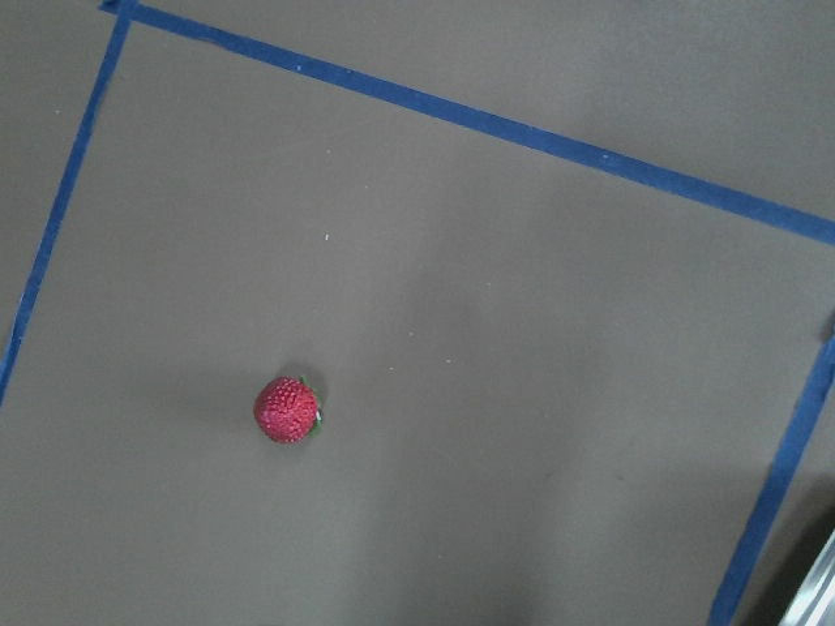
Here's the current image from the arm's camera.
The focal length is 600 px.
Input: The shiny steel scoop near (804, 607) is fixed in place; which horizontal direction should the strawberry near (288, 414) be shifted to reach it?
1. left
2. right
Output: 2
Input: For moving the strawberry near (288, 414) to the shiny steel scoop near (804, 607), state the direction in the image: up or down.
1. up
2. down
Output: 2
Input: If the gripper fingers can only open to 1 centimetre, is the strawberry near (288, 414) too wide to fit between them?
1. Yes
2. No
Output: 1
